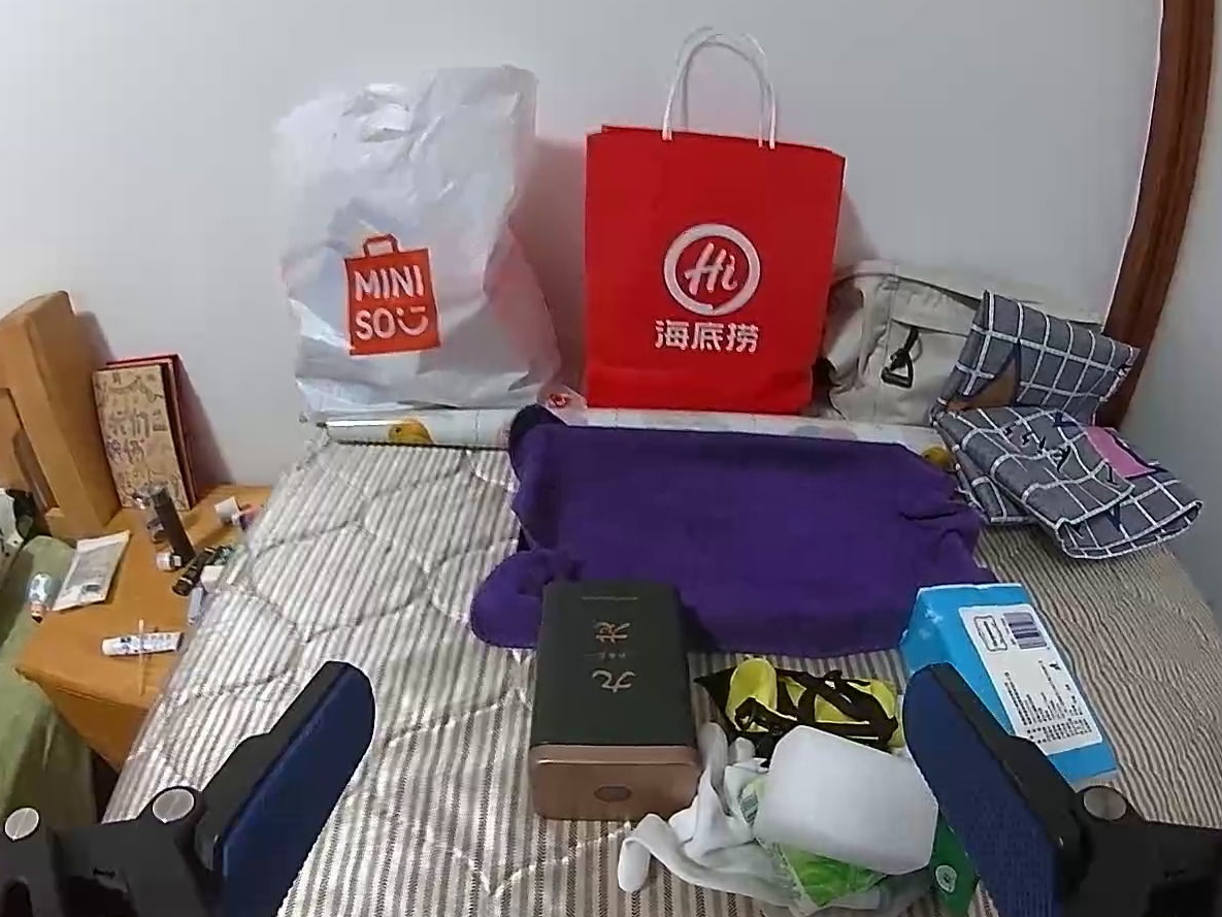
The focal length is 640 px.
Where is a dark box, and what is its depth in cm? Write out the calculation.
Location: (611, 689)
Edge pixels: (533, 700), (692, 700)
Apparent size = 692 - 533 = 159 px
Actual size ≈ 7.7 cm
Depth = focal length * actual size / apparent size = 640 * 7.7 / 159 = 31.0 cm
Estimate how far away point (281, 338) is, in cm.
66.9
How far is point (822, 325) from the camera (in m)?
0.578
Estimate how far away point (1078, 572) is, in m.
0.477
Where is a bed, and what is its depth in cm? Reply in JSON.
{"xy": [404, 906], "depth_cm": 24.8}
